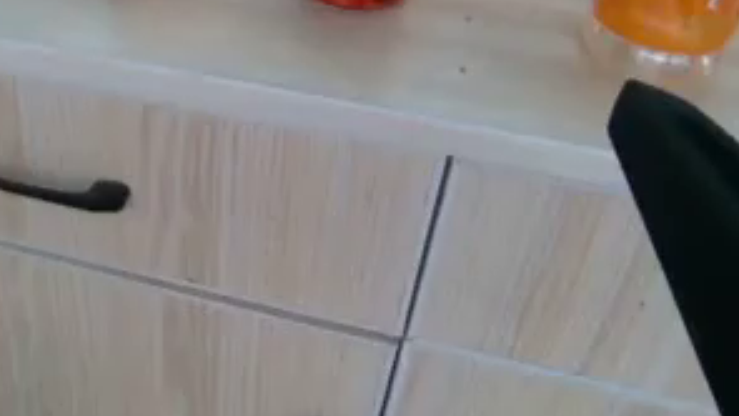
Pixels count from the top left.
(1) Please tell me whether pixel (311,407) or the counter located at (519,46) is farther from the camera.
Solution: Pixel (311,407).
(2) Please tell me whether pixel (259,266) or pixel (399,139) is farther from the camera.
Solution: Pixel (259,266).
(3) What's the distance to pixel (349,11) from the camera position?
Solution: About 18.0 inches.
(4) In this picture, how far from the camera is pixel (329,216)?
Solution: About 17.2 inches.
